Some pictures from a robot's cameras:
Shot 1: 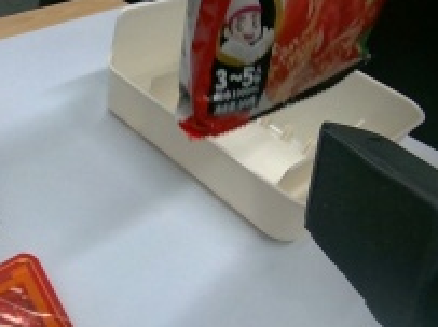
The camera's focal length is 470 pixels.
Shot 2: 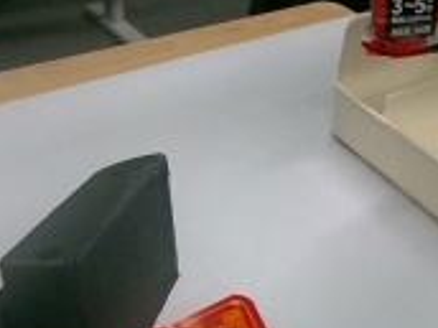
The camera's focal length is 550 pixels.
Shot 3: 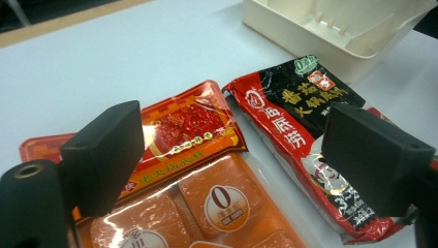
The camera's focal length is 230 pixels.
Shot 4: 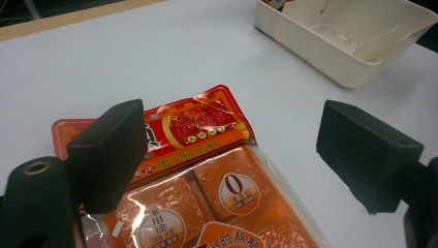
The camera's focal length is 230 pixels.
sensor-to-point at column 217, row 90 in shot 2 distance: 49 centimetres.
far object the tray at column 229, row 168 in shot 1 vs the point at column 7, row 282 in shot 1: The tray at column 229, row 168 in shot 1.
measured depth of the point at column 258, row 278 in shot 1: 34 centimetres.
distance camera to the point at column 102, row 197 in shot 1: 35 centimetres.
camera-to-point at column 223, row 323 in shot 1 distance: 30 centimetres.
